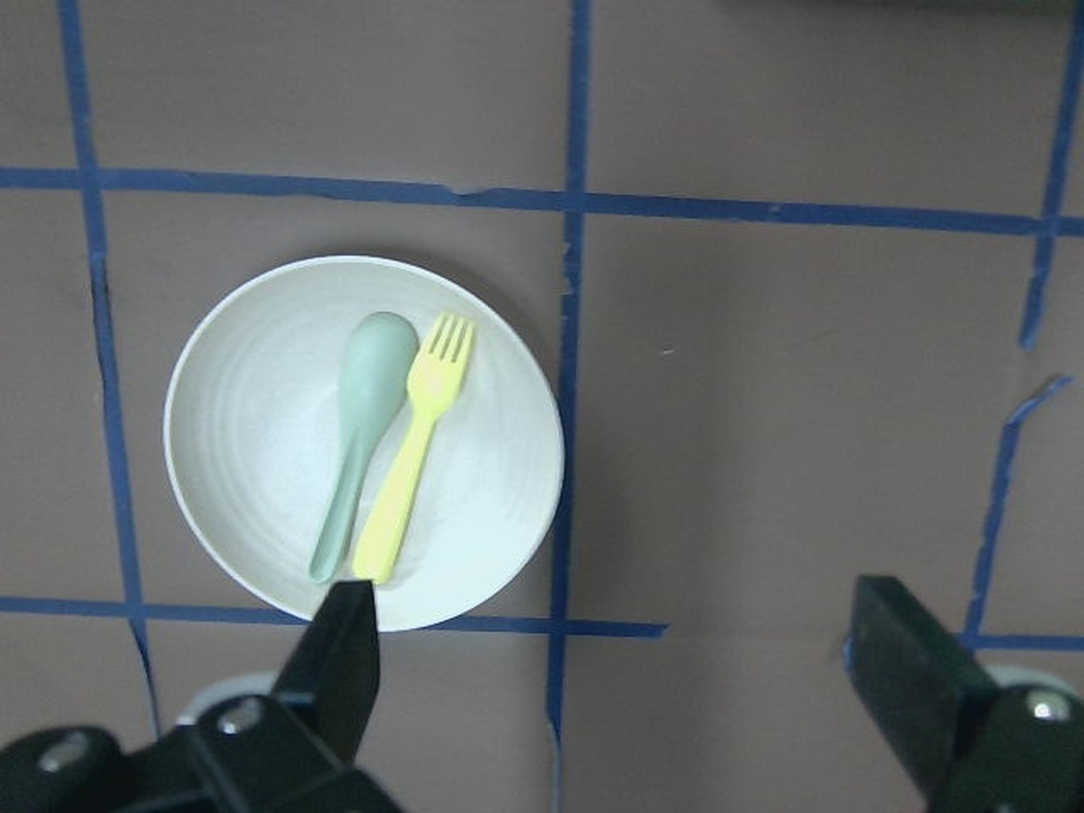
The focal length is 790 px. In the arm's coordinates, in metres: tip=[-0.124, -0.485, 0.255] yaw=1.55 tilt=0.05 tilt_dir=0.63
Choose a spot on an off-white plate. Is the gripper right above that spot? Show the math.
Off-white plate: pixel (249, 431)
Spot straight below the gripper: (572, 353)
Offset right in the image ≈ -0.172 m
Offset up in the image ≈ -0.038 m
Image right, in the arm's axes = (cos(yaw), sin(yaw)) = (cos(1.55), sin(1.55)) = (0.021, 1.000)
Image up, in the arm's axes = (-sin(yaw), cos(yaw)) = (-1.000, 0.021)
Move = offset right × image right + offset up × image up = -0.172 × (0.021, 1.000) + (-0.038) × (-1.000, 0.021) = (0.034, -0.173) m
New position = tip + move = (-0.124, -0.485) + (0.034, -0.173) = (-0.090, -0.658) m
Distance to move = √(0.034² + (-0.173)²) = 0.176 m
Lined up (within 0.02 m)? 0.176 ≥ 0.02, so no
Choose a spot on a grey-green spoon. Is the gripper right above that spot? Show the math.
Grey-green spoon: pixel (381, 346)
Spot straight below the gripper: (572, 353)
Offset right in the image ≈ -0.097 m
Offset up in the image ≈ 0.008 m
Image right, in the arm's axes = (cos(yaw), sin(yaw)) = (cos(1.55), sin(1.55)) = (0.021, 1.000)
Image up, in the arm's axes = (-sin(yaw), cos(yaw)) = (-1.000, 0.021)
Move = offset right × image right + offset up × image up = -0.097 × (0.021, 1.000) + 0.008 × (-1.000, 0.021) = (-0.010, -0.097) m
New position = tip + move = (-0.124, -0.485) + (-0.010, -0.097) = (-0.134, -0.582) m
Distance to move = √((-0.010)² + (-0.097)²) = 0.098 m
Lined up (within 0.02 m)? 0.098 ≥ 0.02, so no
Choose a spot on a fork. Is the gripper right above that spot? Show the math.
Fork: pixel (434, 380)
Spot straight below the gripper: (572, 353)
Offset right in the image ≈ -0.071 m
Offset up in the image ≈ -0.009 m
Image right, in the arm's axes = (cos(yaw), sin(yaw)) = (cos(1.55), sin(1.55)) = (0.021, 1.000)
Image up, in the arm's axes = (-sin(yaw), cos(yaw)) = (-1.000, 0.021)
Move = offset right × image right + offset up × image up = -0.071 × (0.021, 1.000) + (-0.009) × (-1.000, 0.021) = (0.008, -0.071) m
New position = tip + move = (-0.124, -0.485) + (0.008, -0.071) = (-0.116, -0.556) m
Distance to move = √(0.008² + (-0.071)²) = 0.071 m
Lined up (within 0.02 m)? 0.071 ≥ 0.02, so no
